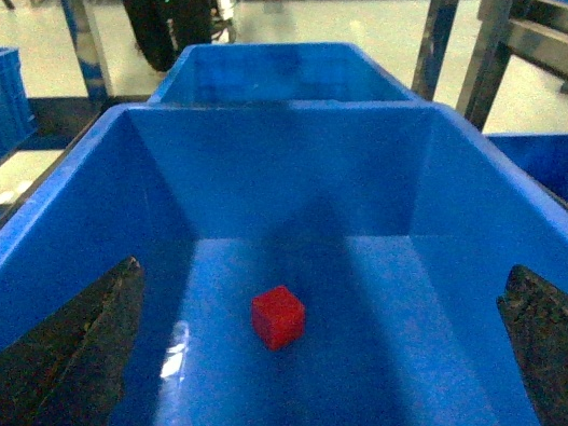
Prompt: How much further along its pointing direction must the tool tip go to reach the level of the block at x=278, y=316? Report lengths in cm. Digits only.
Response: 18.8

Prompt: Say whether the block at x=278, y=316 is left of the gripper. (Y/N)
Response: Y

